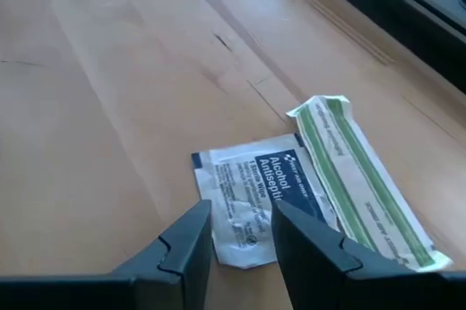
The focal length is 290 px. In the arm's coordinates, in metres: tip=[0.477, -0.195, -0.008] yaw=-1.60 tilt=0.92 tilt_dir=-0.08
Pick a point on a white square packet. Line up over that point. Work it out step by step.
White square packet: pixel (253, 199)
Going straight down, the gripper lands at: (241, 223)
Gap right in the picture ≈ 0.005 m
Gap up in the picture ≈ 0.011 m
Picture right, in the arm's axes = (cos(yaw), sin(yaw)) = (cos(-1.60), sin(-1.60)) = (-0.029, -1.000)
Picture up, in the arm's axes = (-sin(yaw), cos(yaw)) = (1.000, -0.029)
Move = gap right * picture right + gap up * picture up = 0.005 * (-0.029, -1.000) + 0.011 * (1.000, -0.029) = (0.011, -0.005) m
New position = tip + move = (0.477, -0.195) + (0.011, -0.005) = (0.488, -0.200) m
Distance to move = sqrt(0.011^2 + (-0.005)^2) = 0.012 m
Already lined up (within 0.02 m)? 0.012 < 0.02, so yes
